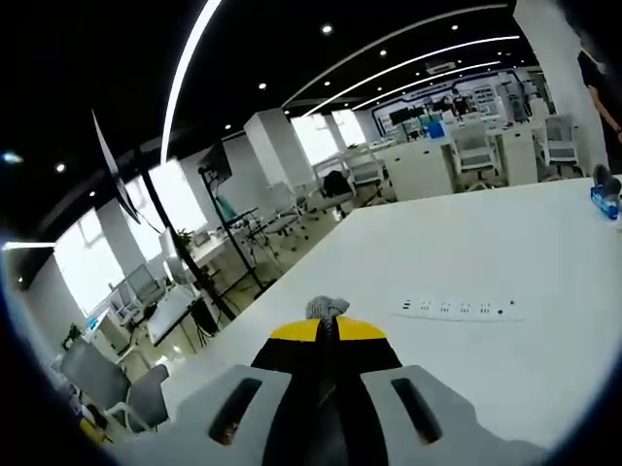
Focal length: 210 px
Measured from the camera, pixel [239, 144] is 179.8 inches away.
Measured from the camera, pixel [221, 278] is 116.2 inches away.
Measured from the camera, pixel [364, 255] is 25.5 inches away.
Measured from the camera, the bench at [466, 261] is 15.8 inches away.
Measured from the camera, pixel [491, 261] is 13.9 inches away.
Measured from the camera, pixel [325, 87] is 165.9 inches away.
